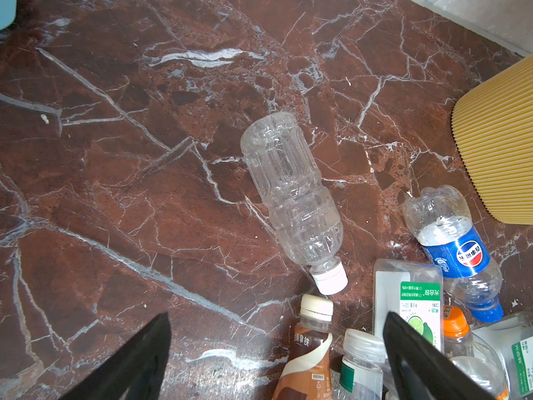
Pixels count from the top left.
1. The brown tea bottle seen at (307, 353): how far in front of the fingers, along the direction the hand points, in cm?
about 6.3 centimeters
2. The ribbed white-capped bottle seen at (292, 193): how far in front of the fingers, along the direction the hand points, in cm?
about 11.6 centimeters
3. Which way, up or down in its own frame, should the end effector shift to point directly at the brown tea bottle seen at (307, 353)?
down
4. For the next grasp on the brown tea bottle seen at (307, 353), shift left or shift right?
right
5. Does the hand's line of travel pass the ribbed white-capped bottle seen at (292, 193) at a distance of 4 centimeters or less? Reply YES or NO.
YES
